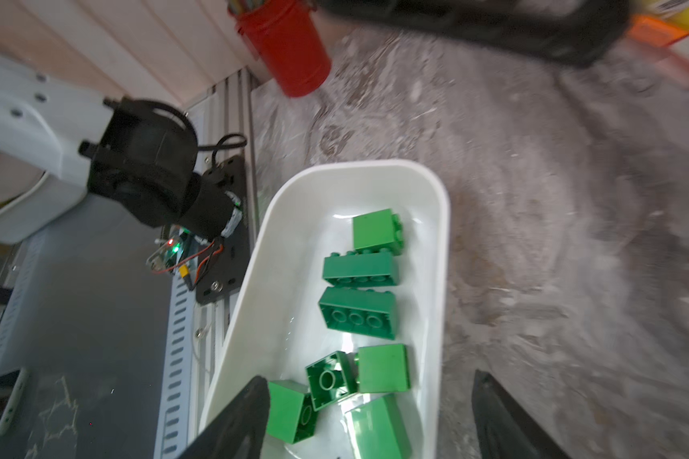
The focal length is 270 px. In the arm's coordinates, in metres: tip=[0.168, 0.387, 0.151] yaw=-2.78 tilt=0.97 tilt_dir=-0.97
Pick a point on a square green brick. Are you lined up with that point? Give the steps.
Square green brick: at (383, 365)
Where the gripper would land if it went straight down: (421, 381)
Gap right in the image ≈ -0.026 m
Gap up in the image ≈ 0.011 m
Image right, in the arm's axes = (cos(yaw), sin(yaw)) = (cos(-2.78), sin(-2.78)) = (-0.935, -0.354)
Image up, in the arm's axes = (-sin(yaw), cos(yaw)) = (0.354, -0.935)
Move = gap right × image right + gap up × image up = -0.026 × (-0.935, -0.354) + 0.011 × (0.354, -0.935) = (0.028, -0.001) m
New position = tip + move = (0.168, 0.387) + (0.028, -0.001) = (0.196, 0.386) m
Length of the move = √(0.028² + (-0.001)²) = 0.028 m
Lined up (within 0.02 m)? 0.028 ≥ 0.02, so no
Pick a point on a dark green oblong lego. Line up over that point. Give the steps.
Dark green oblong lego: at (359, 311)
Where the gripper would land if it went straight down: (421, 381)
Gap right in the image ≈ -0.042 m
Gap up in the image ≈ 0.048 m
Image right, in the arm's axes = (cos(yaw), sin(yaw)) = (cos(-2.78), sin(-2.78)) = (-0.935, -0.354)
Image up, in the arm's axes = (-sin(yaw), cos(yaw)) = (0.354, -0.935)
Move = gap right × image right + gap up × image up = -0.042 × (-0.935, -0.354) + 0.048 × (0.354, -0.935) = (0.056, -0.030) m
New position = tip + move = (0.168, 0.387) + (0.056, -0.030) = (0.224, 0.357) m
Length of the move = √(0.056² + (-0.030)²) = 0.064 m
Lined up to begin with (within 0.02 m)? 0.064 ≥ 0.02, so no
